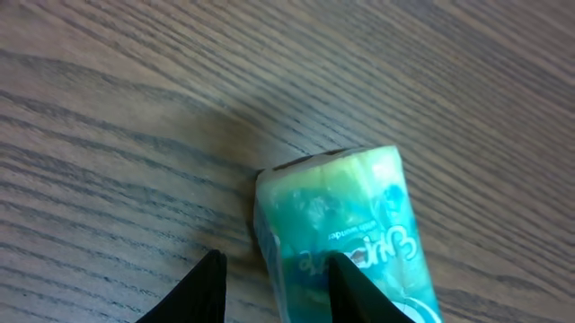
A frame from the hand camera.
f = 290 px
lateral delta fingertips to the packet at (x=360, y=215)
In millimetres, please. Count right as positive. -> +24
